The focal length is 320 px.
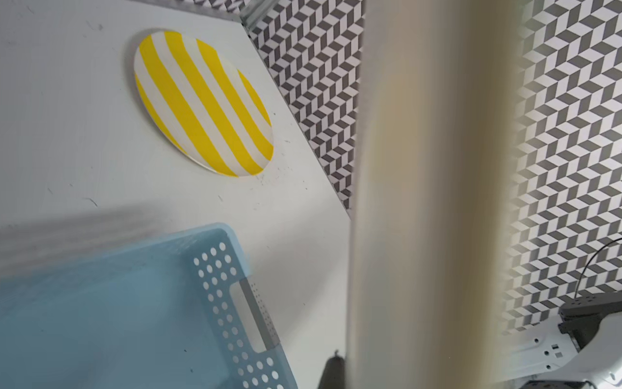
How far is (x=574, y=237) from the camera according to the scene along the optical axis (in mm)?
672

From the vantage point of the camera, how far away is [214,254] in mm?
400

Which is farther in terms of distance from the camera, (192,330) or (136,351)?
(192,330)

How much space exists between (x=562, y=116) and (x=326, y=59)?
1.652ft

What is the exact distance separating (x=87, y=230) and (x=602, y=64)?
0.826m

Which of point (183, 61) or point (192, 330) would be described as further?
point (183, 61)

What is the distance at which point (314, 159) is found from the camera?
0.800 metres

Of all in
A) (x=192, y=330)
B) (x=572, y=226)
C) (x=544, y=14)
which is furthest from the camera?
(x=572, y=226)

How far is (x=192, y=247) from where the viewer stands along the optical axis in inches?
15.92

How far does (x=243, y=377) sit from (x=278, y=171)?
362 mm

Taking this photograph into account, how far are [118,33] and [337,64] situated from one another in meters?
0.443

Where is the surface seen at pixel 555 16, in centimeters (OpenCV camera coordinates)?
(44.2, -30.2, 54.6)

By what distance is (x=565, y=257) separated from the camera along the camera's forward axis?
2.278 feet

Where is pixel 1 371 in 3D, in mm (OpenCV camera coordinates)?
(-242, 128, 275)

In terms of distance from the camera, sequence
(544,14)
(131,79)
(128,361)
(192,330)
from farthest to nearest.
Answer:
(544,14), (131,79), (192,330), (128,361)

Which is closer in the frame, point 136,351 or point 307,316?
point 136,351

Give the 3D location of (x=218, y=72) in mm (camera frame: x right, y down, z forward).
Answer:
(-179, -226, 638)

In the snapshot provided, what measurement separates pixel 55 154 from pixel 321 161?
57.2cm

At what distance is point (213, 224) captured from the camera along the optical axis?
387mm

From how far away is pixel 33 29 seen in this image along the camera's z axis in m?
0.400

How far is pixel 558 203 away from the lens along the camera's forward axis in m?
0.659

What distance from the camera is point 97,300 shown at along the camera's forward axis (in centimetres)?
34.1

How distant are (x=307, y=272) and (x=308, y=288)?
1.08 inches
